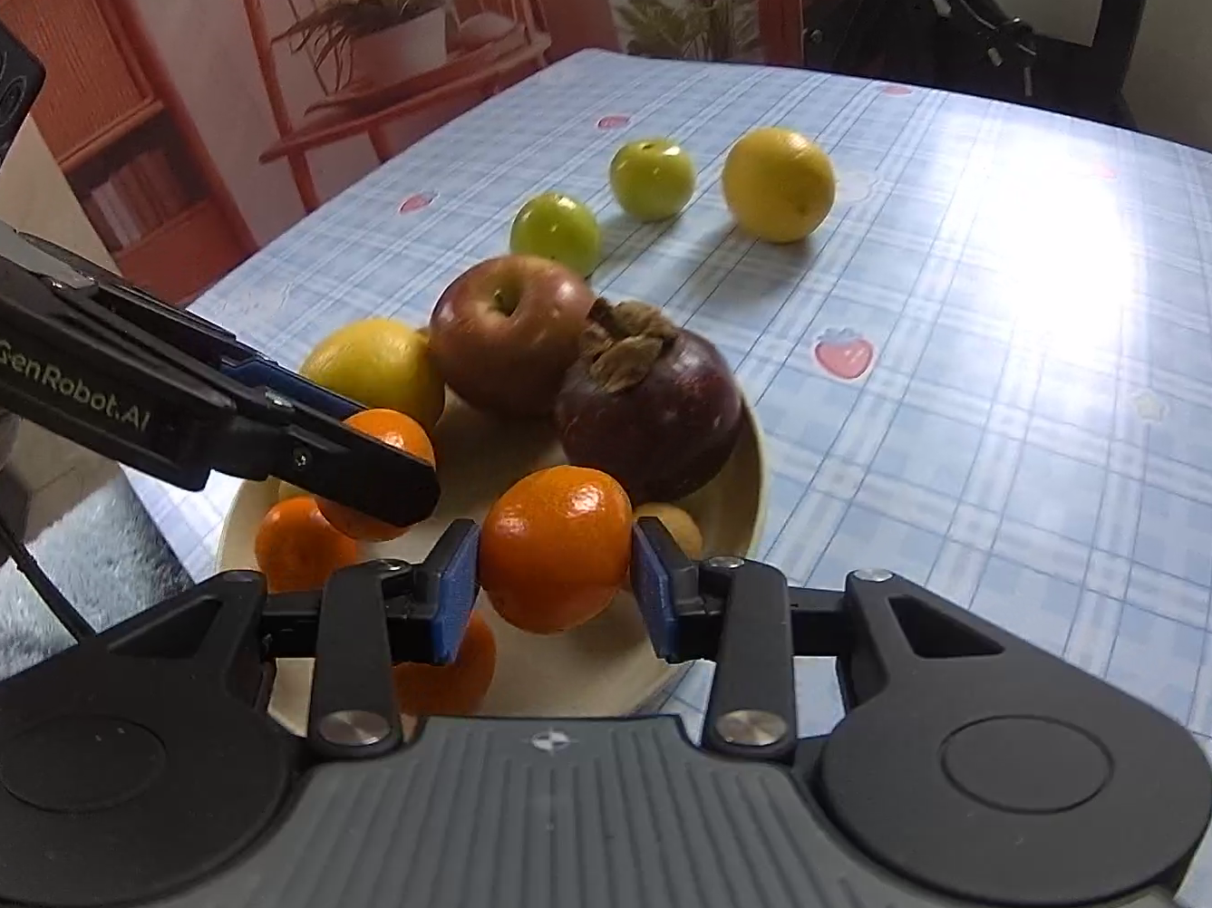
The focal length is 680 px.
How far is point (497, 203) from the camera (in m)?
0.43
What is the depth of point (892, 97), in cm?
43.2
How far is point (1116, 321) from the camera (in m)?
0.22
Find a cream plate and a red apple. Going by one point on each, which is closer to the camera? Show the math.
Cream plate: at (593, 671), depth ≈ 18.1 cm
Red apple: at (508, 327), depth ≈ 23.4 cm
Comparison: 18.1 < 23.4
Closer: cream plate
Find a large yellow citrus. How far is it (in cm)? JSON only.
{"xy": [780, 184], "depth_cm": 29.1}
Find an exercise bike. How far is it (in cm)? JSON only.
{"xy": [890, 0], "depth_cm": 94.8}
